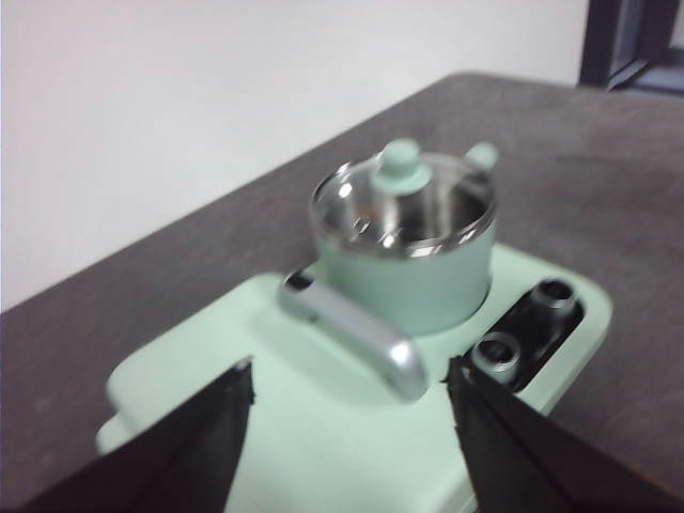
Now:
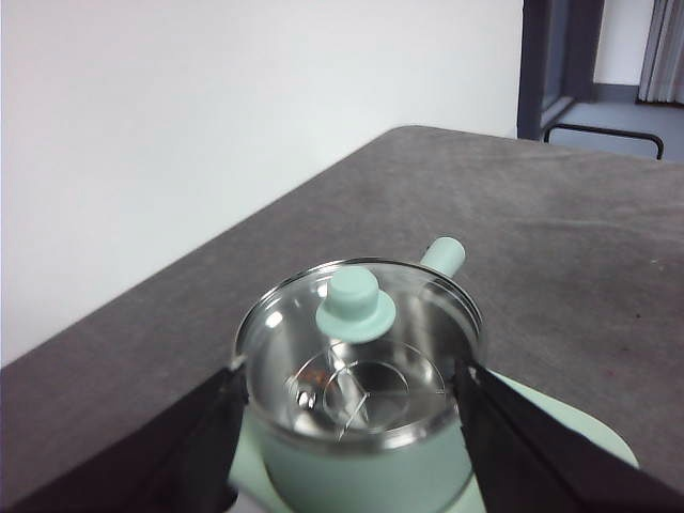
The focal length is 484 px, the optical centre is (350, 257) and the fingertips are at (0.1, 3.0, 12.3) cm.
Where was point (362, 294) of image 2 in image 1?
[406, 158]
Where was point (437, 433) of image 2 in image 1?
[449, 251]
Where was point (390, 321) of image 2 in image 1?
[425, 182]
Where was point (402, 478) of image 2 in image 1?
[423, 284]
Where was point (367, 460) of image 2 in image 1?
[398, 264]
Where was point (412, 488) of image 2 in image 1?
[430, 296]
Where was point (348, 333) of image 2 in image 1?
[394, 186]
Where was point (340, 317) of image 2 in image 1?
[389, 176]
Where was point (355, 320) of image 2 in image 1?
[400, 177]
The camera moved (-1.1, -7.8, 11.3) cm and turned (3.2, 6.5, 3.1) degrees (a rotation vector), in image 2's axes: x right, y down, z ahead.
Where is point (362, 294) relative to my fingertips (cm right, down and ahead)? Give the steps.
Same point in image 1: (406, 158)
Lens distortion: small
Corrected for the turn = (406, 158) rotated by (-3.2, -6.5, -3.1) degrees = (346, 185)
Disparity in y = 185 - 294 = -109 px
Pixels from centre = 185 - 257 = -72 px
Depth = (focal length * move down - pixels from centre * move ahead) / disparity = (484 * (-7.8) - (-72) * 11.3) / (-109) = (-3775.2 - (-813.6)) / (-109) = -2961.6 / (-109) = 27.2 cm
Right of the camera = (x - centre x) * depth / focal length = (362 - 350) * 27.2 / 484 = 0.7 cm
Down from the camera = (y - centre y) * depth / focal length = (294 - 257) * 27.2 / 484 = 2.1 cm
Offset = (right, down, depth) - fingertips = (0.7, 2.1, 27.2) - (0.1, 3.0, 12.3) = (0.6, -0.9, 14.9) cm
Between the fingers? no
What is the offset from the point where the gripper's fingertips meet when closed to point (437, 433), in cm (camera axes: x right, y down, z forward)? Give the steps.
Same point in image 1: (449, 251)
Lens distortion: small
Corrected for the turn = (449, 251) rotated by (-3.2, -6.5, -3.1) degrees = (393, 274)
Disparity in y = 274 - 433 = -159 px
Pixels from centre = 274 - 257 = 17 px
Depth = (focal length * move down - pixels from centre * move ahead) / disparity = (484 * (-7.8) - 17 * 11.3) / (-159) = (-3775.2 - 192.1) / (-159) = -3967.3 / (-159) = 25.0 cm
Right of the camera = (x - centre x) * depth / focal length = (437 - 350) * 25.0 / 484 = 4.5 cm
Down from the camera = (y - centre y) * depth / focal length = (433 - 257) * 25.0 / 484 = 9.1 cm
Offset = (right, down, depth) - fingertips = (4.5, 9.1, 25.0) - (0.1, 3.0, 12.3) = (4.4, 6.1, 12.7) cm
Between the fingers? no
